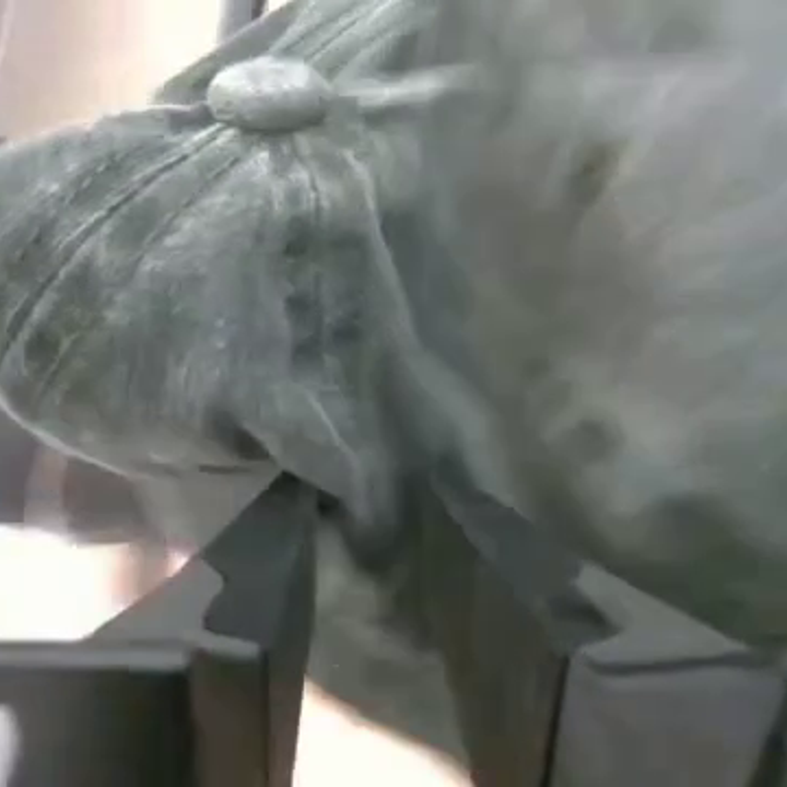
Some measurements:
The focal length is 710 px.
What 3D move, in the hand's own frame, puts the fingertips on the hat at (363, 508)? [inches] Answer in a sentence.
In gripper coordinates, the offset from the fingertips to the hat at (363, 508) is 0.1 inches to the left, 0.2 inches up and 0.3 inches back.
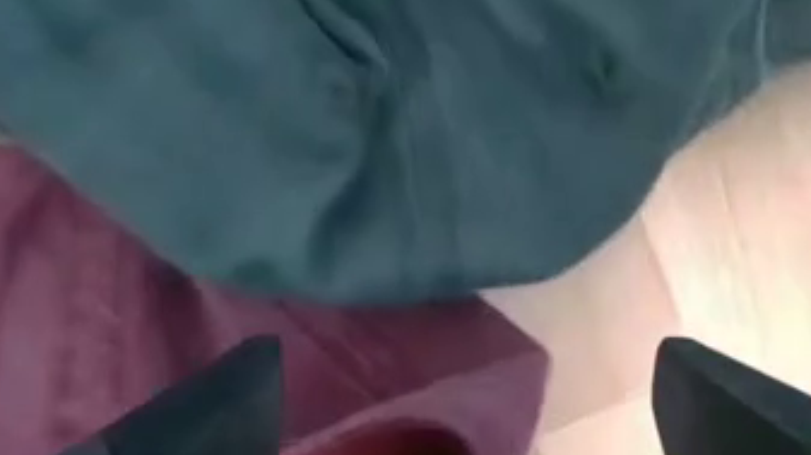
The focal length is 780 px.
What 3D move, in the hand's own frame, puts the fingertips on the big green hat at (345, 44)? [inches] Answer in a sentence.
In gripper coordinates, the offset from the fingertips to the big green hat at (345, 44) is 0.8 inches to the left, 1.6 inches up and 2.6 inches forward.
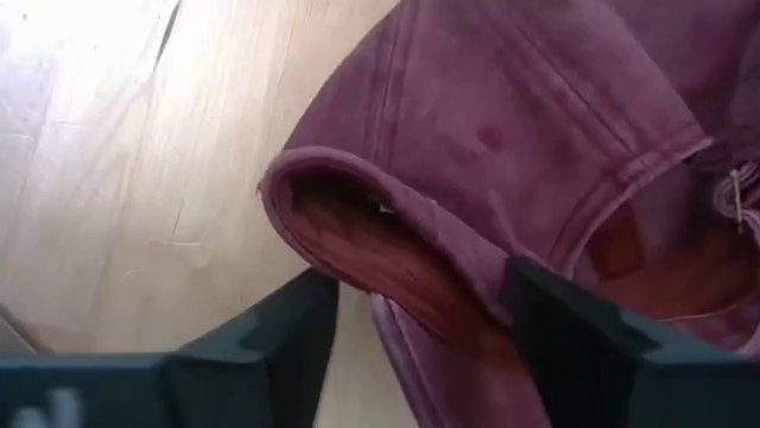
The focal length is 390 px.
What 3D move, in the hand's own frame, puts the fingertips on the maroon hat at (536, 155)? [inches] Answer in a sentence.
In gripper coordinates, the offset from the fingertips to the maroon hat at (536, 155) is 1.5 inches to the right, 1.2 inches up and 0.8 inches forward.
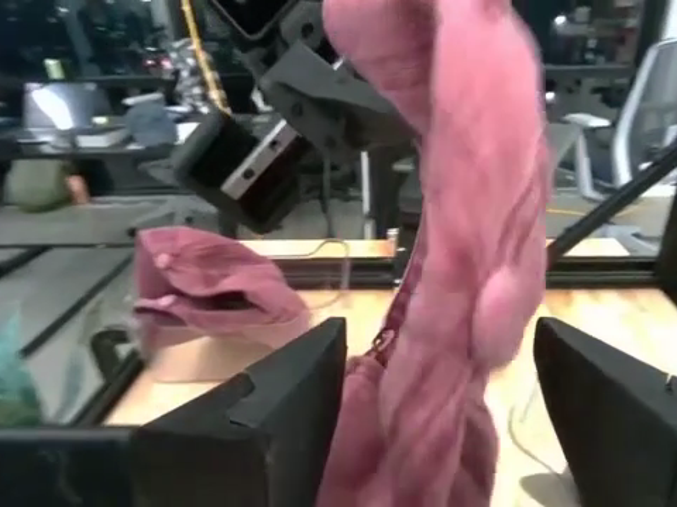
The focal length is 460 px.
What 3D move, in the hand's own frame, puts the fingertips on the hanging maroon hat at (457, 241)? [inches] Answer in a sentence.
In gripper coordinates, the offset from the fingertips to the hanging maroon hat at (457, 241) is 0.0 inches to the right, 1.0 inches up and 0.3 inches back.
